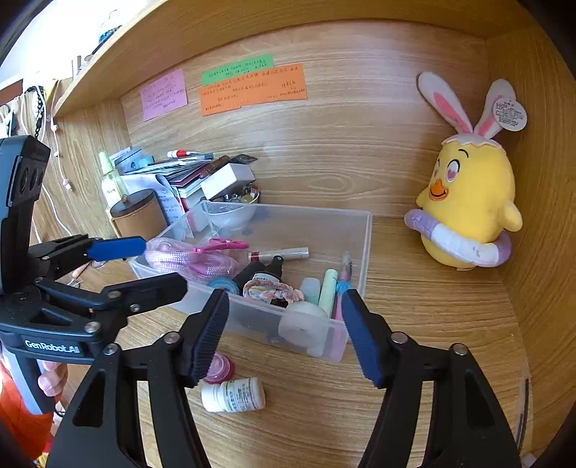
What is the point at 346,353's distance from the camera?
18.7 centimetres

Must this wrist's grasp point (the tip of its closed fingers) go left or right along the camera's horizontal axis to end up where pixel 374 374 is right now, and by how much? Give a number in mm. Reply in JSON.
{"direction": "right", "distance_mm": 31}

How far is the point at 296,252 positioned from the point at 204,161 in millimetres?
234

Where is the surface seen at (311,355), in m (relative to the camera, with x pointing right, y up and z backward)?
(0.027, -0.111, -0.190)

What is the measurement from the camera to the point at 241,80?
30.9cm

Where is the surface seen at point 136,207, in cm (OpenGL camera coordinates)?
(-23.0, 5.0, -29.2)

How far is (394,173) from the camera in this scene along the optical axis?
1.072ft

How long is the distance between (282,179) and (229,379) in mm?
334

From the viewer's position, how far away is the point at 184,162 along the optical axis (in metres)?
0.32

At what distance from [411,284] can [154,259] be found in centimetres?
29.6

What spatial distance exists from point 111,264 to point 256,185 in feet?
1.16

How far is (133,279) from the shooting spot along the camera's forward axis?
0.32 metres

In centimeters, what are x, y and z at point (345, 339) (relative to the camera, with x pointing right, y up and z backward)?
(4.6, -7.6, -15.2)

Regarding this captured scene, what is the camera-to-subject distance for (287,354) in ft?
0.64

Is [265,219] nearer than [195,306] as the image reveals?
No

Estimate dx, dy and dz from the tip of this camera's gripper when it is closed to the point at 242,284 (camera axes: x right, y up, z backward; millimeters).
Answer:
(-46, -12, -103)

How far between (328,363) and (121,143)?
0.63 metres

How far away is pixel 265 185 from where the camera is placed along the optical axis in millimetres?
416

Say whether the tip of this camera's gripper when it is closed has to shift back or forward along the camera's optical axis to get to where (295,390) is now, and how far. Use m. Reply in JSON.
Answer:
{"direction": "forward", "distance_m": 0.034}

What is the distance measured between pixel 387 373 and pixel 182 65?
516 millimetres

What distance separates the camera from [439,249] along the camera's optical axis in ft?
0.72

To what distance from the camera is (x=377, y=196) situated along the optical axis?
0.36 metres

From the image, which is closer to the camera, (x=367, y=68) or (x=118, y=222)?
(x=367, y=68)

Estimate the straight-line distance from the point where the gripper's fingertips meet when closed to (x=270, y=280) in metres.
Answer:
0.10

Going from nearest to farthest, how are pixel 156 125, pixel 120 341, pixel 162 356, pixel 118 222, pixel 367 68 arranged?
pixel 162 356
pixel 120 341
pixel 367 68
pixel 118 222
pixel 156 125

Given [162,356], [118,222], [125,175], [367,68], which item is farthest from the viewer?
[125,175]

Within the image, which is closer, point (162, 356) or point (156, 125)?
point (162, 356)
